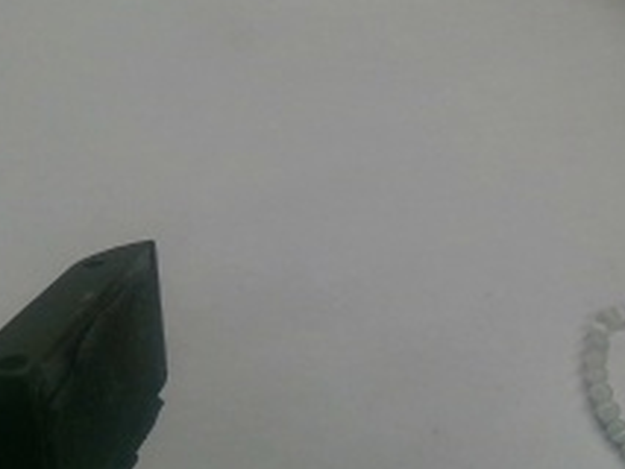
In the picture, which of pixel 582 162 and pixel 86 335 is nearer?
pixel 86 335

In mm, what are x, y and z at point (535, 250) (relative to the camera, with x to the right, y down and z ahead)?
(75, 6, 211)

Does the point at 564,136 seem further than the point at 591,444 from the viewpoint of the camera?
Yes

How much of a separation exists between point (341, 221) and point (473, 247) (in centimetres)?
4.5

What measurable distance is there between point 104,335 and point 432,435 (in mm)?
105

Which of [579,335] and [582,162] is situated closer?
[579,335]

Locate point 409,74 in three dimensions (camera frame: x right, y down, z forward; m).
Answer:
(0.043, -0.070, 0.284)

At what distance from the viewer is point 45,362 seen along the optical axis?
6.7cm

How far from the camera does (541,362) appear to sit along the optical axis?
178 mm

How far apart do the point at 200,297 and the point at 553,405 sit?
10.2 cm

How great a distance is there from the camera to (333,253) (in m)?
0.200

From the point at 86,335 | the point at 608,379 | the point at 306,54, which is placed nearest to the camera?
the point at 86,335

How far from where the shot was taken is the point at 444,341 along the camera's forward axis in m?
0.180

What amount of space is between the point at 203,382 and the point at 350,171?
0.329 ft

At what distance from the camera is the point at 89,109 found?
241 mm

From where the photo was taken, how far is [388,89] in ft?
0.899

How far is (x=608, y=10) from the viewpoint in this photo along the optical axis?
1.190ft

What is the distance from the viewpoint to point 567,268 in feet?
0.677

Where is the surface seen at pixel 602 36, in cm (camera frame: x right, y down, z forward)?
(15.5, -10.5, 33.7)

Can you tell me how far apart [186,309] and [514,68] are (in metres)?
0.203

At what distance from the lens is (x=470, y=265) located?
20.3 centimetres

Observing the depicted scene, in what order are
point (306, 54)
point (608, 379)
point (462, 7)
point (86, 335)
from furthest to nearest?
point (462, 7) → point (306, 54) → point (608, 379) → point (86, 335)

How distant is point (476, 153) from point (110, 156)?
13.5 centimetres
